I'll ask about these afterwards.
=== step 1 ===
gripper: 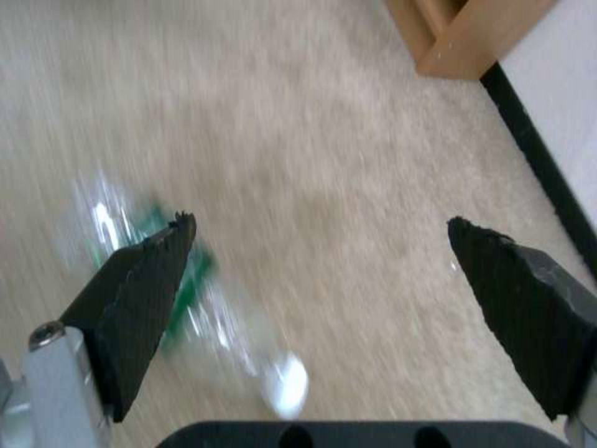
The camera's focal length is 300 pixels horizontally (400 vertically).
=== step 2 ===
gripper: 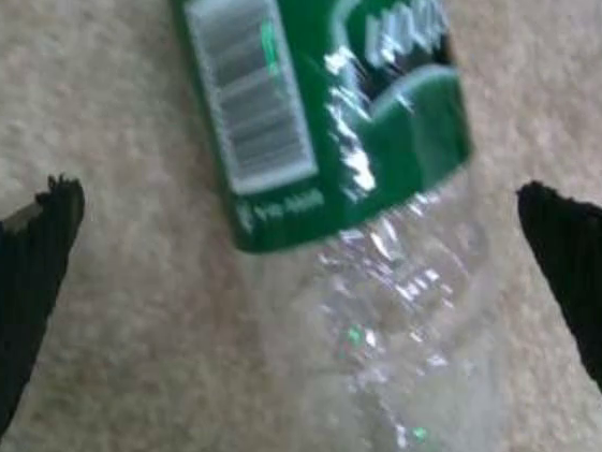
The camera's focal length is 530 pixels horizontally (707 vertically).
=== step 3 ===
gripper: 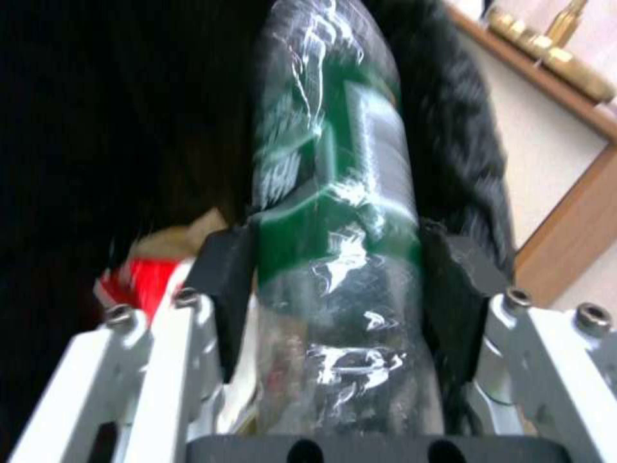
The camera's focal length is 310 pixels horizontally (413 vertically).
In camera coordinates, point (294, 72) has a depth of 131 millimetres.
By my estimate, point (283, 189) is 131 millimetres from the camera.
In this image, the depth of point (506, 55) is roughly 487 millimetres.
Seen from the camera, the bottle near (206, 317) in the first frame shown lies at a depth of 234 millimetres.
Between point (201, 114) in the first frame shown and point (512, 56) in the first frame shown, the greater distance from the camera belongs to point (512, 56) in the first frame shown.
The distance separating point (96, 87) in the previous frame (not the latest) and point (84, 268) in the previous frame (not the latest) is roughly 35 millimetres.
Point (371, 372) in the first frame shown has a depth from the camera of 299 millimetres.
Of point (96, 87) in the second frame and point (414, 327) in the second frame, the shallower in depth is point (414, 327) in the second frame.
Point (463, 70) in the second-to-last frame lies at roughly 198 millimetres from the camera.
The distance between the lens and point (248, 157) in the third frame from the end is 309 millimetres.
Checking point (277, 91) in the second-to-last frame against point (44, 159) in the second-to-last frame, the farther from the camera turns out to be point (44, 159) in the second-to-last frame.
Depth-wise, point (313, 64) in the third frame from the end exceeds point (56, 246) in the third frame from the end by 225 millimetres.
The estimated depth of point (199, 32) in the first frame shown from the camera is 329 millimetres.
